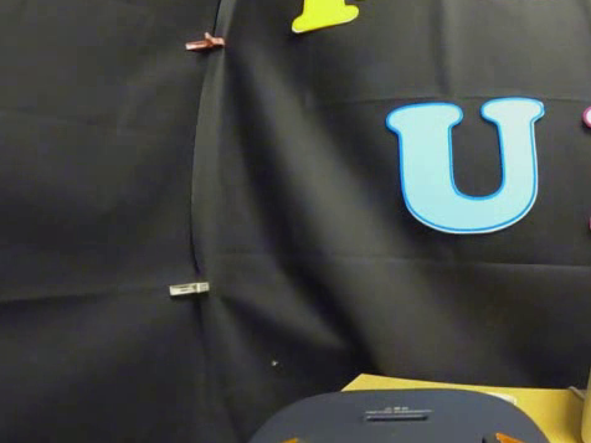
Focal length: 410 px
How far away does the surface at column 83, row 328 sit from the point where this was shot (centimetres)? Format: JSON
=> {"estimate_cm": 71.5}
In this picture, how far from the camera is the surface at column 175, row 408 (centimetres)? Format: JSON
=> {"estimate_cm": 85.2}
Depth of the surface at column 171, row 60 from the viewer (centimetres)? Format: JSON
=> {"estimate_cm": 97.1}
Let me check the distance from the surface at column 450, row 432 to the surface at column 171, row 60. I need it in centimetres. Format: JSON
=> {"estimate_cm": 109.8}
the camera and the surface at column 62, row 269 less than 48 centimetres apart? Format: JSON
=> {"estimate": false}
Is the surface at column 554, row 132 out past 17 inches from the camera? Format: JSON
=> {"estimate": true}
